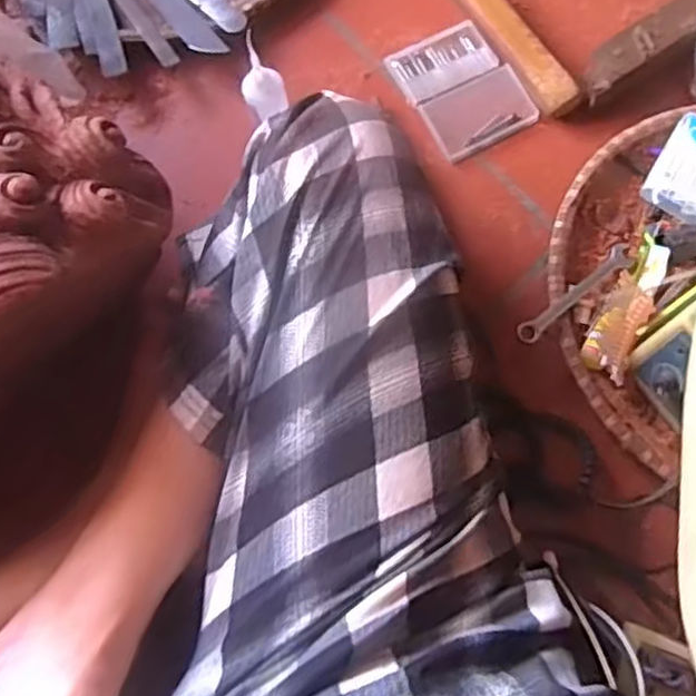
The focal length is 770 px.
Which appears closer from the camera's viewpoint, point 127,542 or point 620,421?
point 127,542

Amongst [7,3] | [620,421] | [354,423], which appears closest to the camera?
[354,423]

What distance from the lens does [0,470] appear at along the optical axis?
26.13 inches

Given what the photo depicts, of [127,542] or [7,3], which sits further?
[7,3]

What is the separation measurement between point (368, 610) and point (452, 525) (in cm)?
6.6

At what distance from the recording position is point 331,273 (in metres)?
0.49

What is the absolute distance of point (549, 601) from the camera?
1.605ft

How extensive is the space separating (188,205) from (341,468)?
1.102 ft

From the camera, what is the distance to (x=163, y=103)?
2.321ft

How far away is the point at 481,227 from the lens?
66.1 cm

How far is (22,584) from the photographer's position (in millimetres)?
557

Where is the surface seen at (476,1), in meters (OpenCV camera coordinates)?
(0.122, -0.331, 0.679)

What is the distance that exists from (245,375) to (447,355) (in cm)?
12.9

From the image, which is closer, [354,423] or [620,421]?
[354,423]

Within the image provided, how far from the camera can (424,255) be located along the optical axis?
1.680 feet

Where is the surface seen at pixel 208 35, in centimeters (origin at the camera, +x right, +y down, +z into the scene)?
(-13.0, -29.3, 68.8)

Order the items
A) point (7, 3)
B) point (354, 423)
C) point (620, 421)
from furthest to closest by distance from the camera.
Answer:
1. point (7, 3)
2. point (620, 421)
3. point (354, 423)

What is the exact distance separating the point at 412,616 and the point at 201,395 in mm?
184

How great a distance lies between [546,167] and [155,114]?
14.34 inches

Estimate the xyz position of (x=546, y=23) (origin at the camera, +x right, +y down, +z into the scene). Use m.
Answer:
(0.195, -0.318, 0.698)

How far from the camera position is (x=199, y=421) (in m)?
0.52

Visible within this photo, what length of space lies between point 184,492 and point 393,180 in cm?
23.9

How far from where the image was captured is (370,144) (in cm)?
52.5
